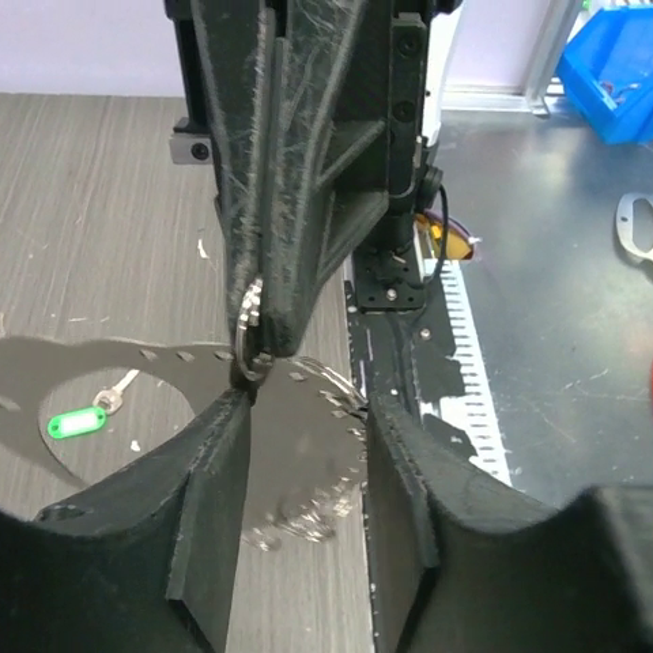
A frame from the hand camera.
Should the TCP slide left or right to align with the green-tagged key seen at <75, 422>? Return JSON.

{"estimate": "left"}

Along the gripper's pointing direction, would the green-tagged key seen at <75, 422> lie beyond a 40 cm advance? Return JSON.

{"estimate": false}

